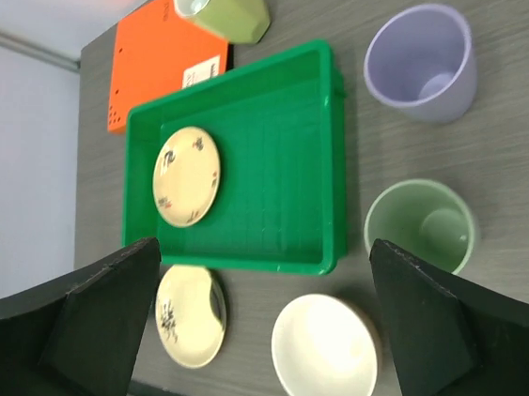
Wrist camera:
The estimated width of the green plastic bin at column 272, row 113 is 0.245 m.
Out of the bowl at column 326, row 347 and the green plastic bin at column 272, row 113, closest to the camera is the bowl.
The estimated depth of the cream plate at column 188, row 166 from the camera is 0.571 m.
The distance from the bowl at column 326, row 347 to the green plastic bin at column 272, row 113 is 0.298 m.
